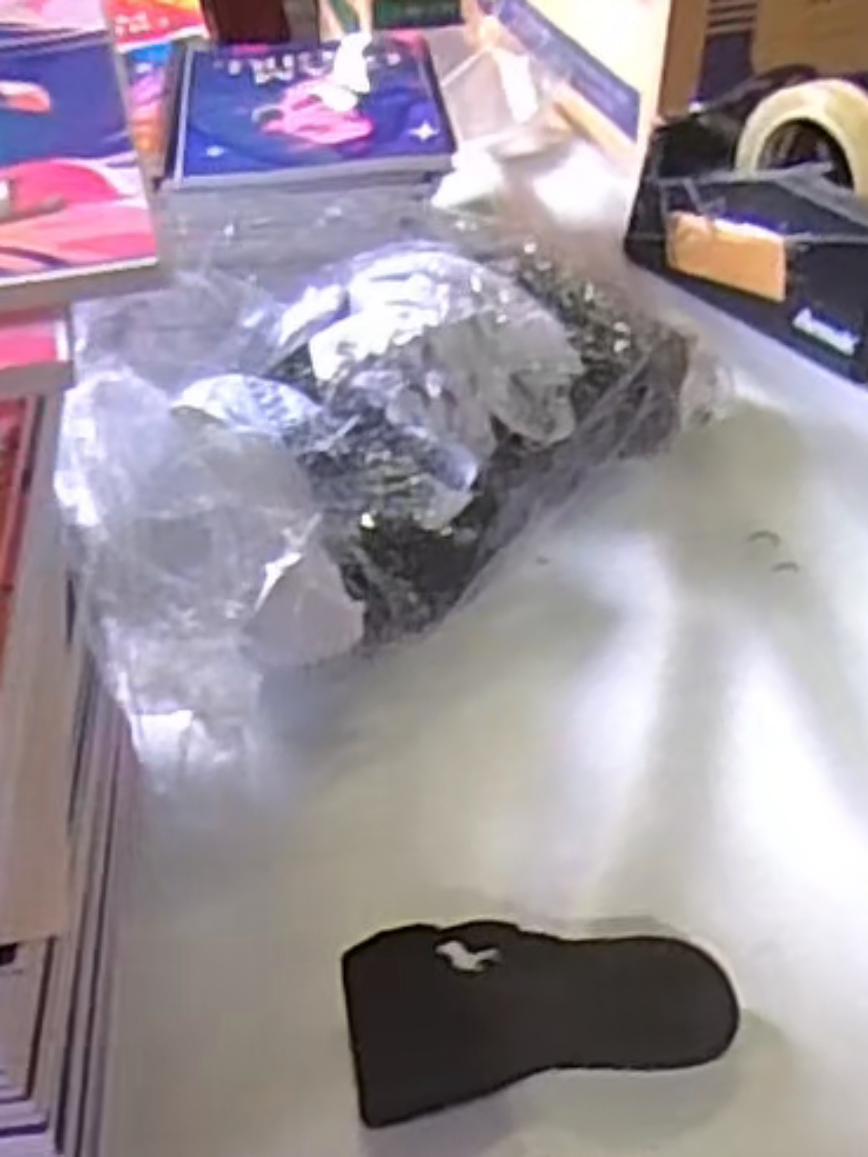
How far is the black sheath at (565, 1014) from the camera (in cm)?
43.4
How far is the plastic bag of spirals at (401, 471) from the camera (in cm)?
58.9
